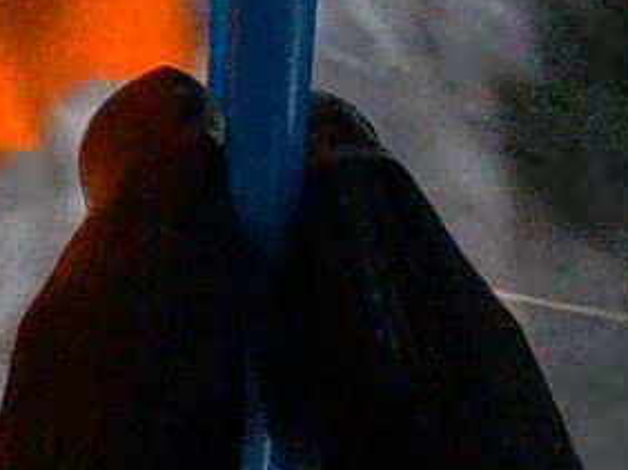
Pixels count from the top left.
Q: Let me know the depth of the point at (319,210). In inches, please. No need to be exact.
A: Its depth is about 3 inches.
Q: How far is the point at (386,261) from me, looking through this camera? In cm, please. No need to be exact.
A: Depth: 7 centimetres.
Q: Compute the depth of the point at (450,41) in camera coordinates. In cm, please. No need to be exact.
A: The camera is 78 centimetres from the point at (450,41).
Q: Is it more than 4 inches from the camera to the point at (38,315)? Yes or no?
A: no
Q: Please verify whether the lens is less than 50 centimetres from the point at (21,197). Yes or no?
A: no
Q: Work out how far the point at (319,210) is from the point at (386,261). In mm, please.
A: Estimated: 8 millimetres.
